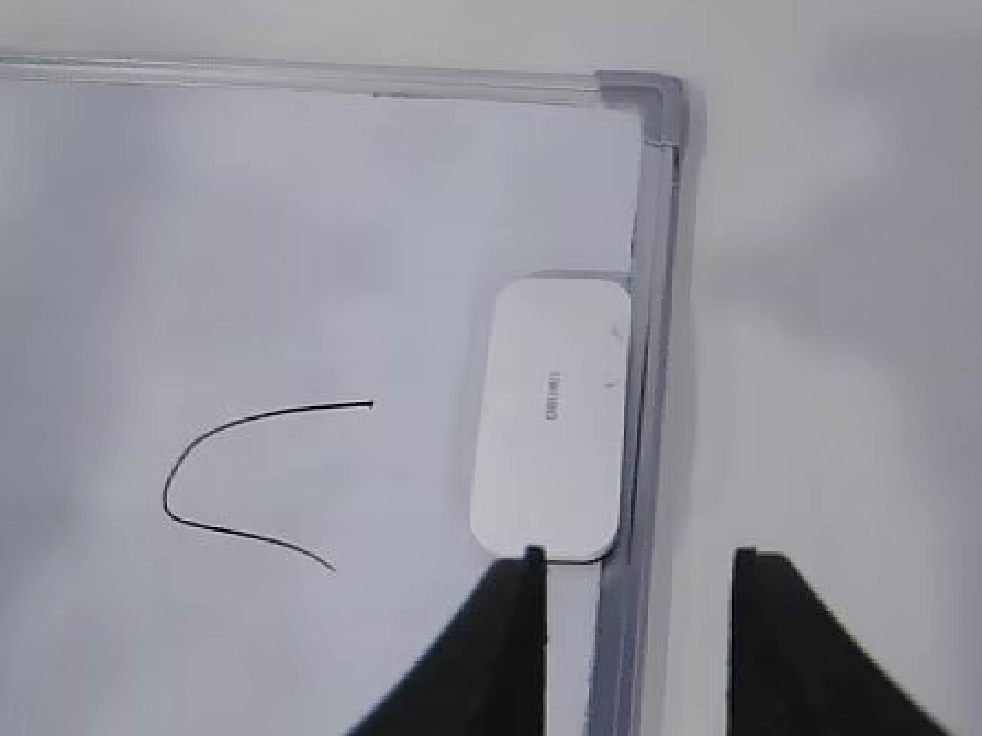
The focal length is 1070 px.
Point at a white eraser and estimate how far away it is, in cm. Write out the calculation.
Position in the image: (545, 480)
Edge pixels: (481, 414), (621, 423)
Apparent size = sqrt((621 - 481)**2 + (423 - 414)**2) = 140 px
True size ~ 6.0 cm
Depth = focal length * true size / apparent size = 1070 * 6.0 / 140 = 45.9 cm
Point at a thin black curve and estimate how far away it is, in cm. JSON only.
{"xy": [337, 407], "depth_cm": 49.1}
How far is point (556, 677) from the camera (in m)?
0.434
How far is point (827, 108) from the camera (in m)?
0.567
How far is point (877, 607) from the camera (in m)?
0.455
